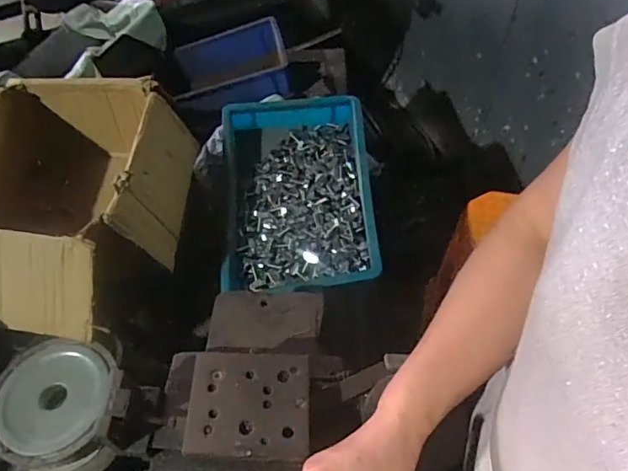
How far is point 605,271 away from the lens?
21.4cm

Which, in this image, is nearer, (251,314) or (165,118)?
(251,314)

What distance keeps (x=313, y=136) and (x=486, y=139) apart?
89.2 cm

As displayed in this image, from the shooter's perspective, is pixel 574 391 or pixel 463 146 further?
pixel 463 146

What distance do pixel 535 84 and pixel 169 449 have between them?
4.064 ft

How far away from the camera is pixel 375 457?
13.54 inches

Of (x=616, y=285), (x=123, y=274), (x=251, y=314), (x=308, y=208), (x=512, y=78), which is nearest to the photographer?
(x=616, y=285)

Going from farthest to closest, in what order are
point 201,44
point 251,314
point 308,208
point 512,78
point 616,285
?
point 512,78 > point 201,44 > point 308,208 > point 251,314 > point 616,285

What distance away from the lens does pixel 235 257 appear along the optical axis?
0.82m

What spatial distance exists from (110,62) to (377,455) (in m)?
1.02

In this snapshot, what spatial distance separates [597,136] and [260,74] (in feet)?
2.83

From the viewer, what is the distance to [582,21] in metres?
1.16

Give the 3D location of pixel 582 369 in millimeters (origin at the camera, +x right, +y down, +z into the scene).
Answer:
(113, 57, 219)

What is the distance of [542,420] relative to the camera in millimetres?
262

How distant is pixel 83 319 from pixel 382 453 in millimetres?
444

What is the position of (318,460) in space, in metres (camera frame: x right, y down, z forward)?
(0.002, 0.159, 0.350)

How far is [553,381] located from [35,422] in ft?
1.91

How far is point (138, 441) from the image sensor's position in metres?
0.46

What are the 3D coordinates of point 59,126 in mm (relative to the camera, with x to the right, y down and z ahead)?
(-450, -191, 846)

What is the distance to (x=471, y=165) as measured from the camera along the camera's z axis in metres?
1.65

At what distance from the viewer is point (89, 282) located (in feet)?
2.02

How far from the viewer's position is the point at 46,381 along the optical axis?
60.8cm

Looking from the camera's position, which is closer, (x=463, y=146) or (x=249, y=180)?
(x=249, y=180)
